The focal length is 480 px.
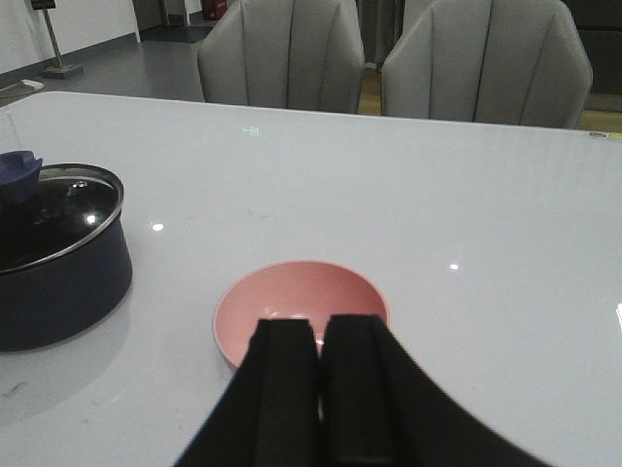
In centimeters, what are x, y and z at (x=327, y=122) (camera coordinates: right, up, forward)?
(3.5, 18.5, 88.5)

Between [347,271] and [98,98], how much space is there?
0.83 metres

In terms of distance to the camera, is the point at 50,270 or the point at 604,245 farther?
the point at 604,245

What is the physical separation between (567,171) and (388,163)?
251 mm

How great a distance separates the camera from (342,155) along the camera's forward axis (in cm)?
75.8

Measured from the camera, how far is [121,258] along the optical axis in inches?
17.97

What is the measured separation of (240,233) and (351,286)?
20.5 cm

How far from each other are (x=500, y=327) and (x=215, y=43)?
115.6 cm

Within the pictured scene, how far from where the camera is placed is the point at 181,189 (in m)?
0.67

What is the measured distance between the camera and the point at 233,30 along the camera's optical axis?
1.35 m

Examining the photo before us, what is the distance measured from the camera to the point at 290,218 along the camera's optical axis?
0.60 metres

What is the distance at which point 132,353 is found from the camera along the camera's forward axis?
0.41 m

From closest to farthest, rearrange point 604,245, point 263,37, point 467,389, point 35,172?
1. point 467,389
2. point 35,172
3. point 604,245
4. point 263,37

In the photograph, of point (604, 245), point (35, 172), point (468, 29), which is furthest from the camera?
point (468, 29)

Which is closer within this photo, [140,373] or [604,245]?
[140,373]

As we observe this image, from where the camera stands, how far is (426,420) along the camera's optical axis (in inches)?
2.81

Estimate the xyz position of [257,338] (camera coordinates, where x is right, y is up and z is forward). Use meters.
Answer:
(-0.011, -0.024, 0.101)

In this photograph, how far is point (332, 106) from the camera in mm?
1317

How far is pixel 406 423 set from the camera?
2.79 inches

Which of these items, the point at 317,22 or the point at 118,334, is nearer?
the point at 118,334

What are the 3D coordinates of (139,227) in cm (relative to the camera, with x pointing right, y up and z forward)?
(-20.6, -0.6, 58.6)

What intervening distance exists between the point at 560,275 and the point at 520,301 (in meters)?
0.07
